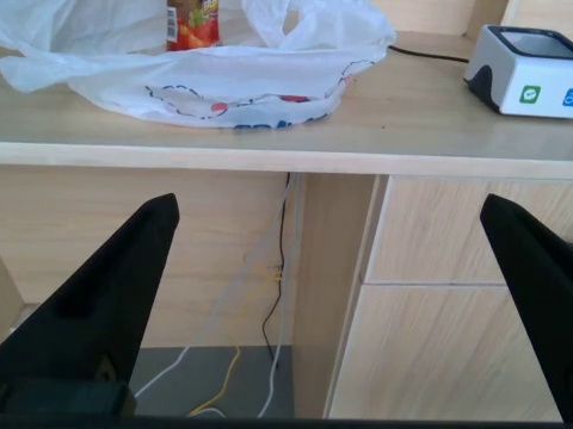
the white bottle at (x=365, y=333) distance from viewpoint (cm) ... Can't see any white bottle.
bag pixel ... (x=197, y=72)
